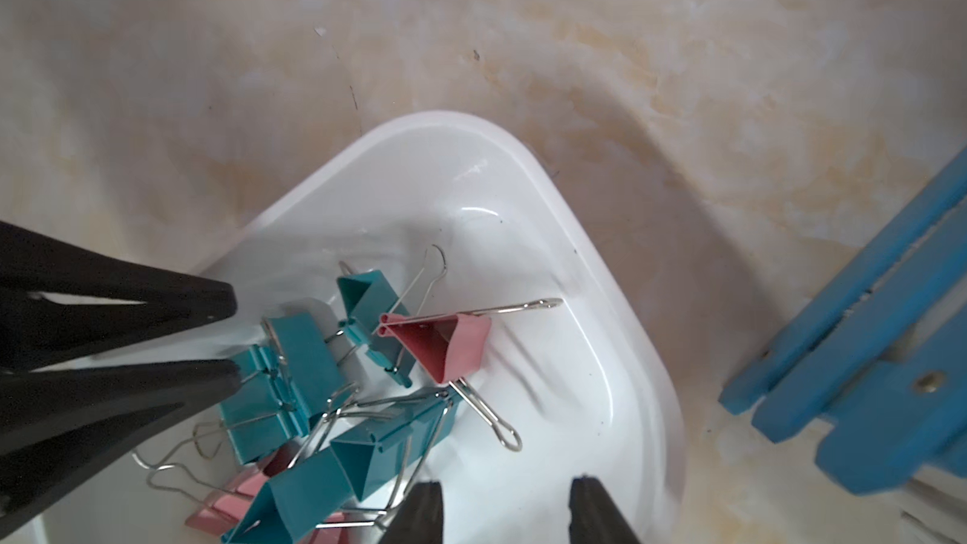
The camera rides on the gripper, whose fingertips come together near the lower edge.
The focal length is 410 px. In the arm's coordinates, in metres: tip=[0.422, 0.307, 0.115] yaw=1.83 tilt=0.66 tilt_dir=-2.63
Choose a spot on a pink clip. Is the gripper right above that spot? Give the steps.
Pink clip: at (442, 340)
Where the gripper would land: (540, 436)
Offset right in the picture ≈ -0.036 m
Offset up in the picture ≈ 0.040 m
Picture right, in the arm's axes = (cos(yaw), sin(yaw)) = (cos(1.83), sin(1.83)) = (-0.256, 0.967)
Picture up, in the arm's axes = (-sin(yaw), cos(yaw)) = (-0.967, -0.256)
Move = offset right × picture right + offset up × picture up = -0.036 × (-0.256, 0.967) + 0.040 × (-0.967, -0.256) = (-0.029, -0.045) m
Target = tip + move = (0.422, 0.307) + (-0.029, -0.045) = (0.393, 0.262) m
Distance to move = √((-0.029)² + (-0.045)²) = 0.054 m
Lined up (within 0.02 m)? 0.054 ≥ 0.02, so no
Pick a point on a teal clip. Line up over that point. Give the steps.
Teal clip: at (365, 290)
Where the gripper would land: (540, 436)
Offset right in the picture ≈ -0.067 m
Offset up in the picture ≈ 0.058 m
Picture right, in the arm's axes = (cos(yaw), sin(yaw)) = (cos(1.83), sin(1.83)) = (-0.256, 0.967)
Picture up, in the arm's axes = (-sin(yaw), cos(yaw)) = (-0.967, -0.256)
Move = offset right × picture right + offset up × picture up = -0.067 × (-0.256, 0.967) + 0.058 × (-0.967, -0.256) = (-0.039, -0.080) m
Target = tip + move = (0.422, 0.307) + (-0.039, -0.080) = (0.383, 0.227) m
Distance to move = √((-0.039)² + (-0.080)²) = 0.089 m
Lined up before the move (within 0.02 m)? 0.089 ≥ 0.02, so no
